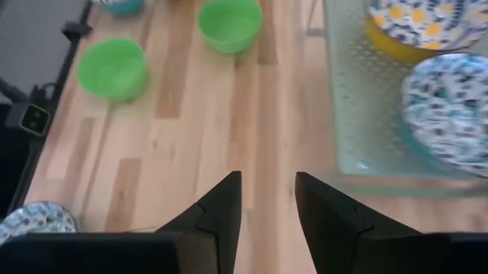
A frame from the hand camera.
The gap between the jaw tips and the yellow-and-blue lemon-patterned bowl at (x=417, y=29) is about 29.4 cm.
